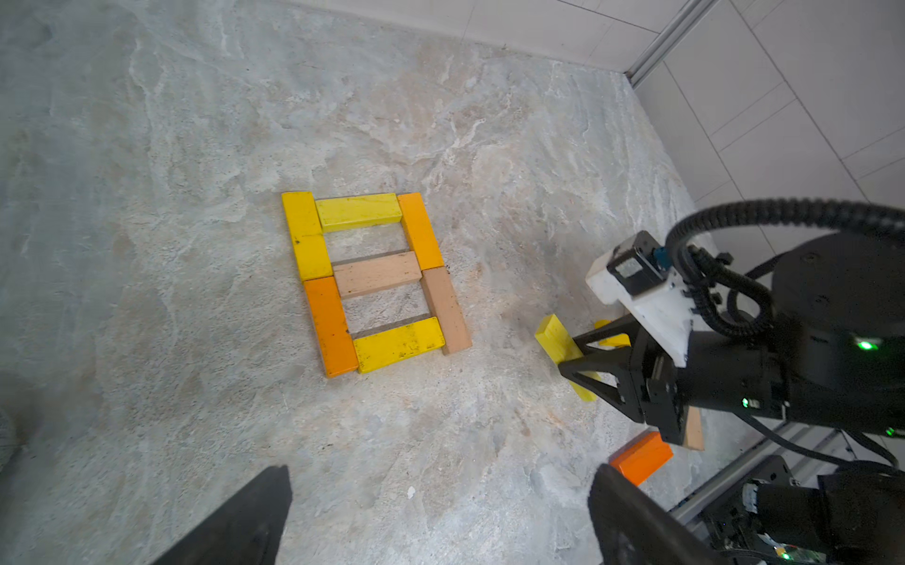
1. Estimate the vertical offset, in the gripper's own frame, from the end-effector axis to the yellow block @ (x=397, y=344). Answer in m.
In the tool frame, the vertical correction needed to align with the yellow block @ (x=397, y=344) is 0.089 metres down.
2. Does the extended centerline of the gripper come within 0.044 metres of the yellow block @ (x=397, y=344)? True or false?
false
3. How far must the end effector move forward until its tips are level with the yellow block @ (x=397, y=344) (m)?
The approach-axis offset between the TCP and the yellow block @ (x=397, y=344) is 0.189 metres.
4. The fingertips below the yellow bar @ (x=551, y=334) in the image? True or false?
True.
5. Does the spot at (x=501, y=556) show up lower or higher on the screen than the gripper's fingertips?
In the photo, the spot at (x=501, y=556) appears lower than the gripper's fingertips.
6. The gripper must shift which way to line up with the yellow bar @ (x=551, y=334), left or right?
In the photo, the yellow bar @ (x=551, y=334) is found to the right of the gripper.
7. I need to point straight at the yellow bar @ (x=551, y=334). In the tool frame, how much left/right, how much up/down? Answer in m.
In the gripper frame, pointing the fingers straight at the yellow bar @ (x=551, y=334) calls for a shift of 0.119 metres right and 0.097 metres down.
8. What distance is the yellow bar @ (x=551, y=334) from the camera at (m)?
The yellow bar @ (x=551, y=334) sits 0.333 metres from the camera.
